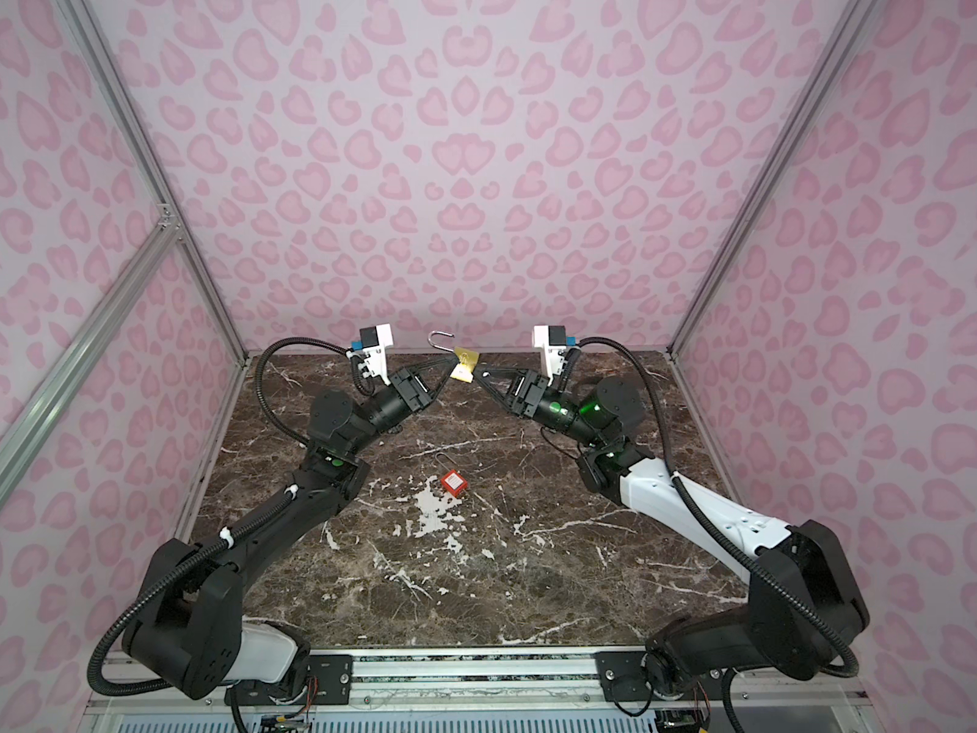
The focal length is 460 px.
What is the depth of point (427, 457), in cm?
102.3
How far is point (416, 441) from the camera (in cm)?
105.0
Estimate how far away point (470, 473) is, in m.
0.997
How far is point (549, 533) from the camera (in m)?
0.907
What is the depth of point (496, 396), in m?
0.638
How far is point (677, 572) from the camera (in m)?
0.859
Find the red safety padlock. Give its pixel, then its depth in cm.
(453, 482), 96.0 cm
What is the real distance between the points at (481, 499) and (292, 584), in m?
0.400
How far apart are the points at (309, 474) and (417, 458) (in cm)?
44.5
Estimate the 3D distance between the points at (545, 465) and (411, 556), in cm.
35.2
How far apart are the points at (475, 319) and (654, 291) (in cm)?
44.4
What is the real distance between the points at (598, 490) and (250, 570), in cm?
44.1
